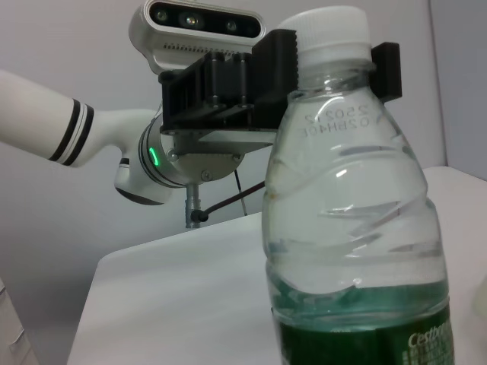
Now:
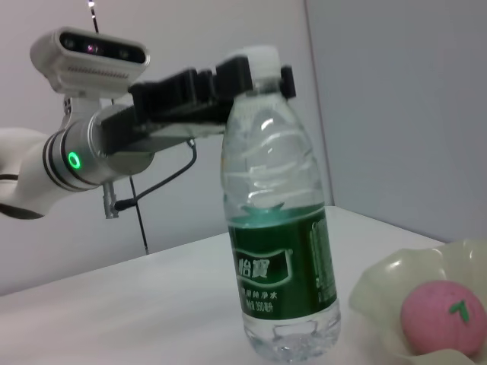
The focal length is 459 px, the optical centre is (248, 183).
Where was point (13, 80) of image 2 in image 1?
[115, 42]
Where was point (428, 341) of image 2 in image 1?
out of view
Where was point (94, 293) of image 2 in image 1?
[200, 254]
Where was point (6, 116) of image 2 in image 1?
[111, 79]
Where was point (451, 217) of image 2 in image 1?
out of view
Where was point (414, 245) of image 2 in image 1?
out of view
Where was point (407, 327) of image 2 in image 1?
out of view
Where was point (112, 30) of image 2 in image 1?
out of view
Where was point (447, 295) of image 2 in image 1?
out of view
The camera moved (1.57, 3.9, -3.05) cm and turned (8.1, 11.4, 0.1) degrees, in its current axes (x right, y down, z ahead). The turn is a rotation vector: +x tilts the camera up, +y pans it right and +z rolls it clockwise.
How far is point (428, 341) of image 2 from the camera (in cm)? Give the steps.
Match in image 1: out of view, so can't triangulate
Depth by eye ≈ 37.1 cm
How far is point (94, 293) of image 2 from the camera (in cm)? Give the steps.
Match in image 1: (200, 254)
Lens distortion: small
Without the rotation = (200, 254) rotated by (-8.1, -11.4, -0.1) degrees = (101, 327)
Disparity in y = 327 - 293 = 34 px
Pixels from centre = 327 - 183 = 144 px
Depth = (focal length × move down - pixels from centre × move ahead) / disparity = (459 × 3.9 - 144 × (-3.05)) / 34 = (1790.1 - (-439.2)) / 34 = 2229.3 / 34 = 65.6 cm
